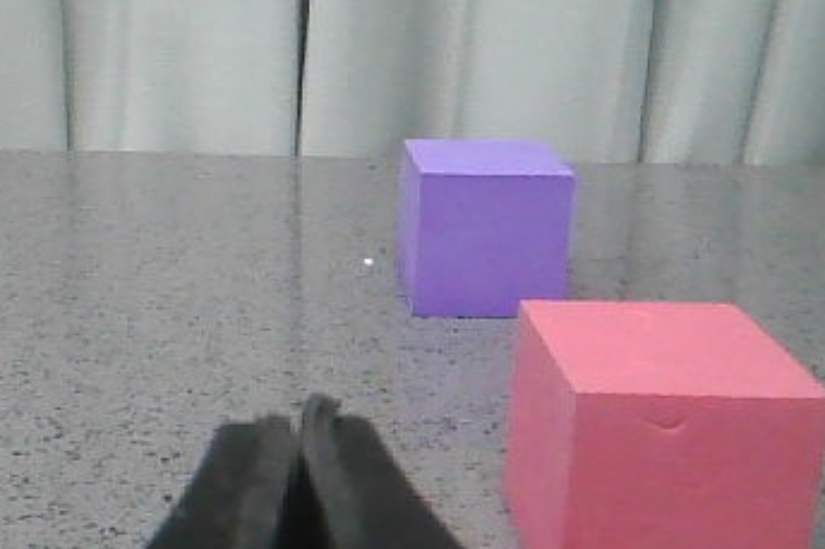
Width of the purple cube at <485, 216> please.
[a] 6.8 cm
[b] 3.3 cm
[a] 6.8 cm

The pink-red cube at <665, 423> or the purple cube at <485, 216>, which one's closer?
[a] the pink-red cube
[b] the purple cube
[a] the pink-red cube

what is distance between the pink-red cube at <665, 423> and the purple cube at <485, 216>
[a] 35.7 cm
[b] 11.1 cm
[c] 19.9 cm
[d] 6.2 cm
[c] 19.9 cm

